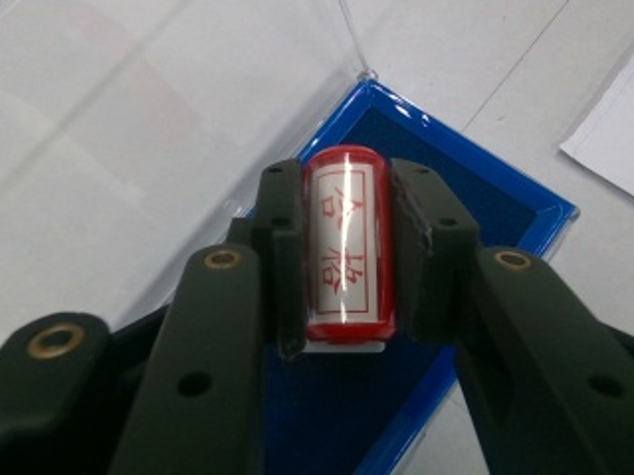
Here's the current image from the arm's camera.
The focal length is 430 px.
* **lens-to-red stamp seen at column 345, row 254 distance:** 10 centimetres.
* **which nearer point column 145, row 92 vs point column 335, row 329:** Point column 335, row 329.
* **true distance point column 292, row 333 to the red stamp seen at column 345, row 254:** 2 centimetres.
